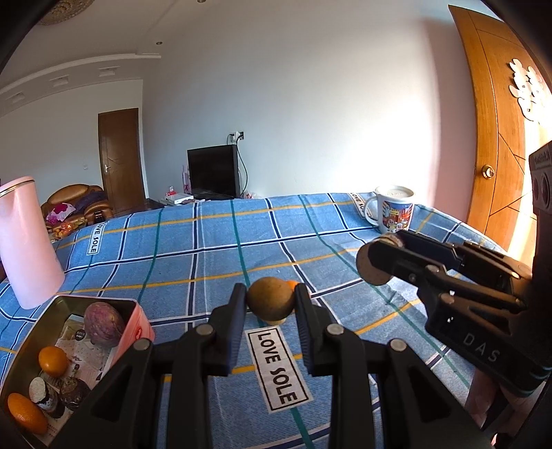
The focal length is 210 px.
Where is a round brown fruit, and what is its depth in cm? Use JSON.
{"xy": [271, 298], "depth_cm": 10.8}
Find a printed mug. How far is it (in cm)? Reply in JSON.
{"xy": [395, 209], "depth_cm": 38.0}
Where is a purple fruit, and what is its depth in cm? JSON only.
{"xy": [104, 322], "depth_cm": 14.5}
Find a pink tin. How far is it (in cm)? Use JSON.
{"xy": [136, 326], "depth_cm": 15.5}
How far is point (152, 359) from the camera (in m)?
0.06
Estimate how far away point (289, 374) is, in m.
0.16
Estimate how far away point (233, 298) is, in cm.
10.2
